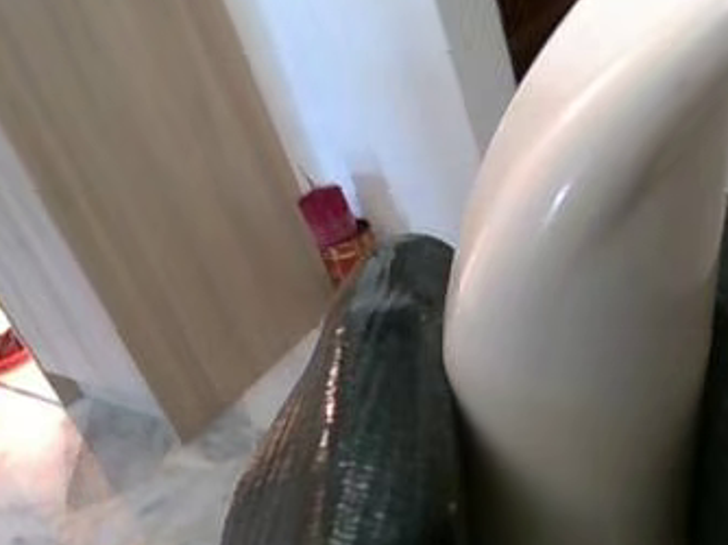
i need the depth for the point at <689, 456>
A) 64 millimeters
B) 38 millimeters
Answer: A
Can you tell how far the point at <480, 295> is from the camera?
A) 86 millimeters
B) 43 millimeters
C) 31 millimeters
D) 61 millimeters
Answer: D
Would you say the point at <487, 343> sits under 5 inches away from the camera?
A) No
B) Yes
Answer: B
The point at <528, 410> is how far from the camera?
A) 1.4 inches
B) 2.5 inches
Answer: B
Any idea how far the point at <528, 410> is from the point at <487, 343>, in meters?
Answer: 0.006 meters
